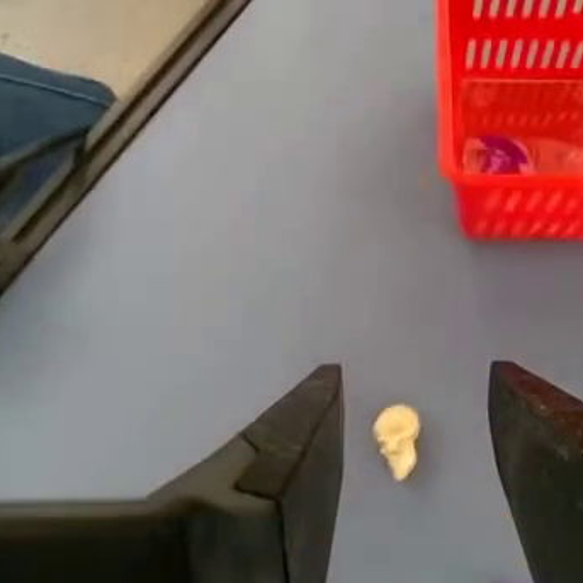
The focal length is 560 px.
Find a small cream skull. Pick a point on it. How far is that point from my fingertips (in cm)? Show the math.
Where the fingertips would meet: at (419, 400), depth: about 10.9 cm
Small cream skull: at (398, 441), depth: about 19.1 cm
Ahead = object depth - fingertip depth = 19.1 - 10.9 = 8.2 cm
Right of the fingertips: about 0.1 cm
Down from the fingertips: about 2.8 cm
Distance = sqrt(ahead^2 + right^2 + down^2) = sqrt(8.2^2 + 0.1^2 + 2.8^2) = 8.7 cm
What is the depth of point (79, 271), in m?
0.233
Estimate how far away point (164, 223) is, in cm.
24.1
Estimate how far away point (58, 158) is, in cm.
25.0
